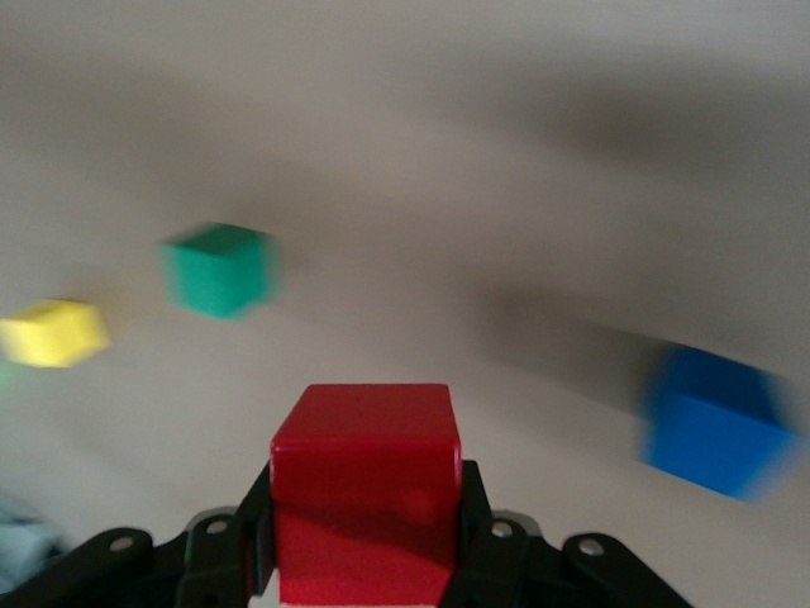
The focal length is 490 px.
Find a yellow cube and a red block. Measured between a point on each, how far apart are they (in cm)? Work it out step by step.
Yellow cube: at (55, 335), depth ≈ 46.5 cm
Red block: at (363, 455), depth ≈ 12.8 cm
Offset in the image plane ≈ 32.7 cm
Depth offset = 46.5 − 12.8 = 33.7 cm
Distance = √(offset in the image plane² + depth offset²) = √(32.7² + 33.7²) = 47.0 cm
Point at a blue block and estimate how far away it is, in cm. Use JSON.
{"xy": [718, 436], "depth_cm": 23.0}
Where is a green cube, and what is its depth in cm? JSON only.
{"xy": [220, 266], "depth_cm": 31.7}
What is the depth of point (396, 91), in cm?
26.8
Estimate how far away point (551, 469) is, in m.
0.339
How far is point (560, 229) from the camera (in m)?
0.265
